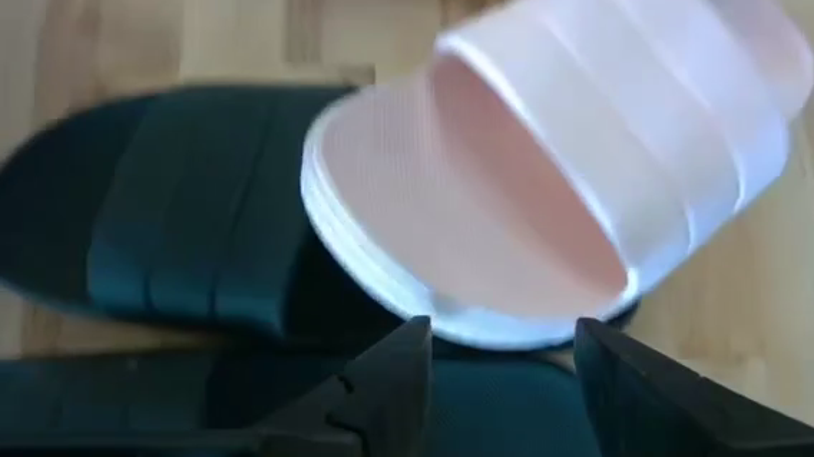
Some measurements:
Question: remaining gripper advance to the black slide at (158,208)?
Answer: 3.9 cm

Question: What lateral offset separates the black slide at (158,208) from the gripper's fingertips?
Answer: 10.2 cm to the left

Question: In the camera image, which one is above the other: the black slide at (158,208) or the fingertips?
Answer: the black slide at (158,208)

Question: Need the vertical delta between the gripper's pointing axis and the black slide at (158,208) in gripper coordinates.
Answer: 2.1 cm up

